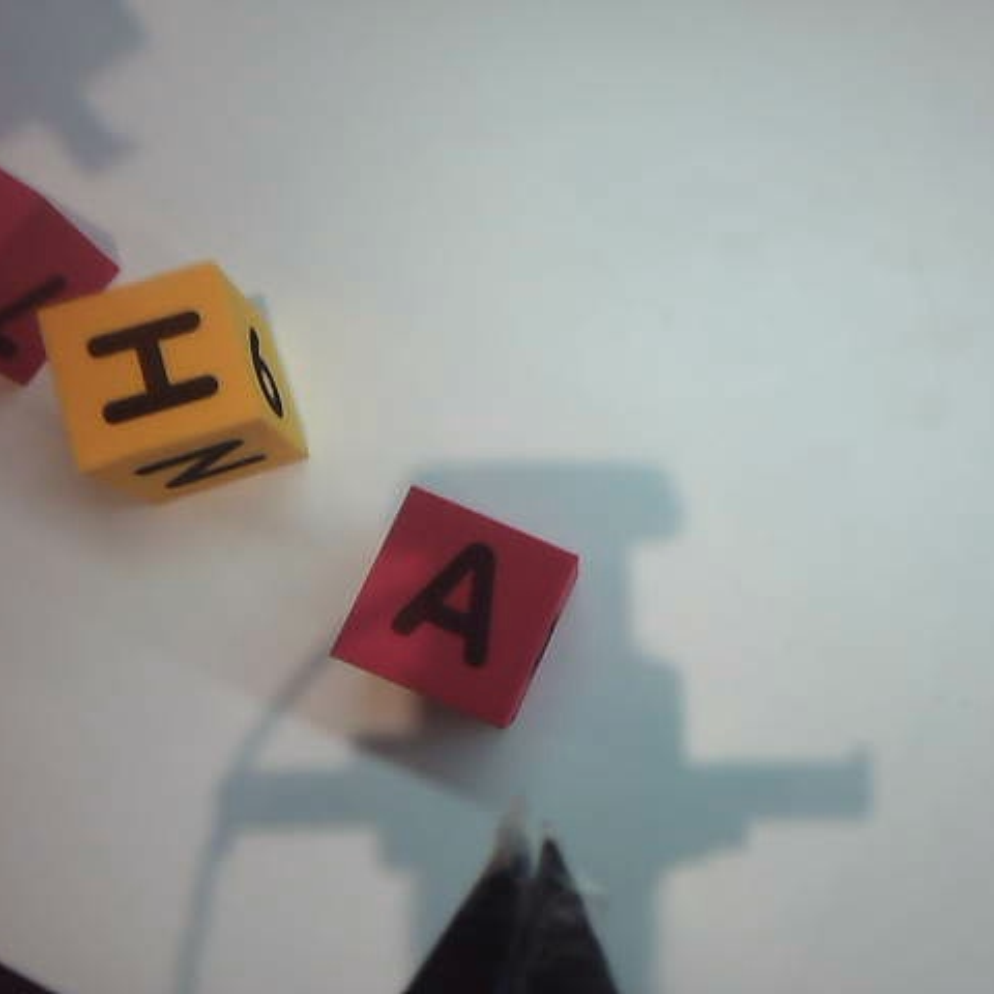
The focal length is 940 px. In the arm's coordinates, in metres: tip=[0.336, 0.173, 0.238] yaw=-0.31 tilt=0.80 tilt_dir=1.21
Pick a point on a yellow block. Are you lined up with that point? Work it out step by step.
Yellow block: at (170, 379)
Spot straight below the gripper: (560, 775)
Error right in the picture ≈ -0.112 m
Error up in the picture ≈ 0.106 m
Picture right, in the arm's axes = (cos(yaw), sin(yaw)) = (cos(-0.31), sin(-0.31)) = (0.952, -0.305)
Picture up, in the arm's axes = (-sin(yaw), cos(yaw)) = (0.305, 0.952)
Move = error right × picture right + error up × picture up = -0.112 × (0.952, -0.305) + 0.106 × (0.305, 0.952) = (-0.074, 0.135) m
New position = tip + move = (0.336, 0.173) + (-0.074, 0.135) = (0.262, 0.308) m
Distance to move = √((-0.074)² + 0.135²) = 0.154 m
Lined up (within 0.02 m)? 0.154 ≥ 0.02, so no
